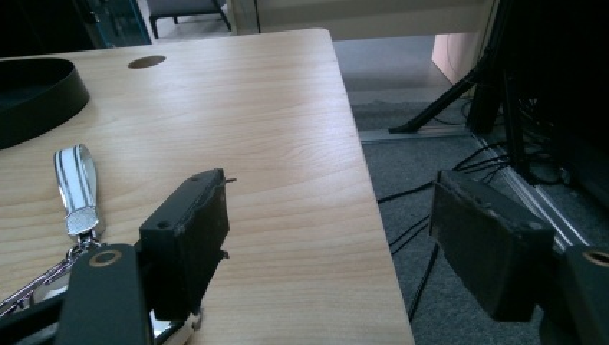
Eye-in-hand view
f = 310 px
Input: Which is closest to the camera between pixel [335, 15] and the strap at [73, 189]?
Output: the strap at [73, 189]
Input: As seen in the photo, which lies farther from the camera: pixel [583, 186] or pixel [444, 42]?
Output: pixel [444, 42]
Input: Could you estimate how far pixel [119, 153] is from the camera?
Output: around 9.5 inches
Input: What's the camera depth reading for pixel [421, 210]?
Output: around 41.6 inches
